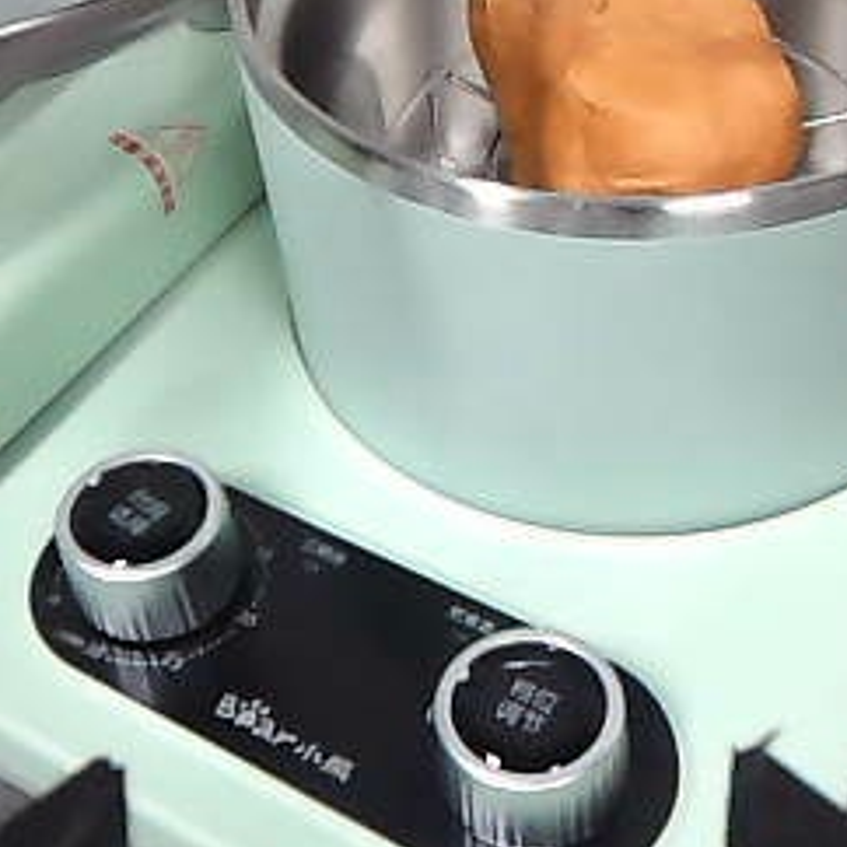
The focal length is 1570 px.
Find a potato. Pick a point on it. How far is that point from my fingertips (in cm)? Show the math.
Where the fingertips would meet: at (429, 807), depth: about 12.3 cm
Potato: at (631, 54), depth: about 28.7 cm
Ahead = object depth - fingertip depth = 28.7 - 12.3 = 16.4 cm
Right of the fingertips: about 3.8 cm
Down from the fingertips: about -9.8 cm
Straight-line distance = sqrt(ahead^2 + right^2 + down^2) = sqrt(16.4^2 + 3.8^2 + (-9.8)^2) = 19.5 cm
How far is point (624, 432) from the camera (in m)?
0.293
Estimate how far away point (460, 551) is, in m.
0.317
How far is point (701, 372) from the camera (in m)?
0.281
